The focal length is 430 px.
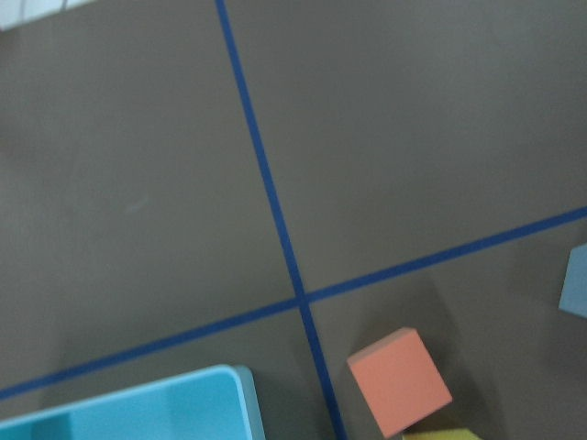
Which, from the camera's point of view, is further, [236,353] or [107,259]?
[107,259]

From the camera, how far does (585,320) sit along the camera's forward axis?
0.40m

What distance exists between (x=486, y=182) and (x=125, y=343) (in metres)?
0.40

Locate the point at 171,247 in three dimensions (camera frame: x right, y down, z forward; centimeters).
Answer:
(-12.7, 2.7, 44.5)

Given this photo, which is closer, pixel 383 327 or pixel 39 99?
pixel 383 327

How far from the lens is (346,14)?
48.4 cm

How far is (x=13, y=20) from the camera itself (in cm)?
51.2

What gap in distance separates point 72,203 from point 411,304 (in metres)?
0.37

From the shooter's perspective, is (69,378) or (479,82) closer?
(69,378)

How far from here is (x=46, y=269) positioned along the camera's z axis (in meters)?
0.45

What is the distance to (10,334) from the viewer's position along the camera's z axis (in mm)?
437

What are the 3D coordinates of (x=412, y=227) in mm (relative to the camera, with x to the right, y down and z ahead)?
(121, 6, 434)

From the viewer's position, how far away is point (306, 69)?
0.47 meters

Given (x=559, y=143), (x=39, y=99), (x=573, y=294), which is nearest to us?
(x=573, y=294)

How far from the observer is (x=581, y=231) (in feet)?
1.38

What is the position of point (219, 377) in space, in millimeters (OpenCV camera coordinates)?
(-72, 152, 415)

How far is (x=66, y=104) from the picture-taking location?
1.592ft

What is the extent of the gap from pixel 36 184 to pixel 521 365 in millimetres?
533

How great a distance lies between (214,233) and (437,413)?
0.913 feet

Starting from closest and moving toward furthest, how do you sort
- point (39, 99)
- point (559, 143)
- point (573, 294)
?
point (573, 294) < point (559, 143) < point (39, 99)

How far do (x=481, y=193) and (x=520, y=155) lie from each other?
5.9cm

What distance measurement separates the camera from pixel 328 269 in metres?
0.43

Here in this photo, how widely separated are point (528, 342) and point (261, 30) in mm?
431
